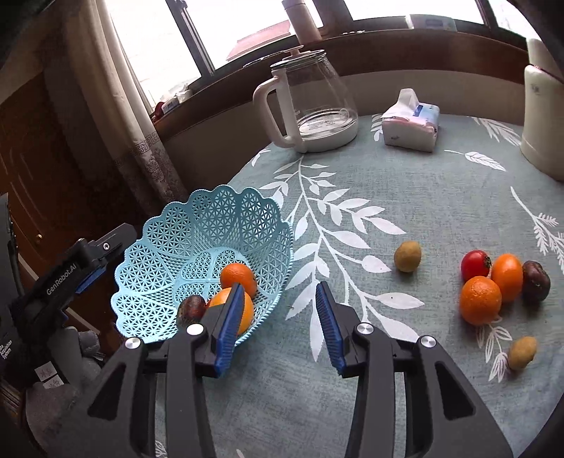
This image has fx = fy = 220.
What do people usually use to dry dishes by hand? A dish towel
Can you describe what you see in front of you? Two black gripper arms reach over a grey, leaf-patterned tablecloth holding a light blue openwork basket, scattered round produce, a pitcher and a pack of tissues by a window.
Give me the range from the camera to point (329, 222). (Unit: inches) 9.8 inches
Where along the depth axis is the tissue pack at (412, 123), counting from the camera, in inches? 10.4 inches
Check if point (158, 288) is closer to camera than point (449, 342). Answer yes or no. no
Between point (289, 399) and the light blue lattice basket at (197, 226), which is nearer the lens? point (289, 399)
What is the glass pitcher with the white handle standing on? The table with the leaf-patterned cloth
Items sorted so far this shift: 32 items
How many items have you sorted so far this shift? I have sorted 32 items so far this shift.
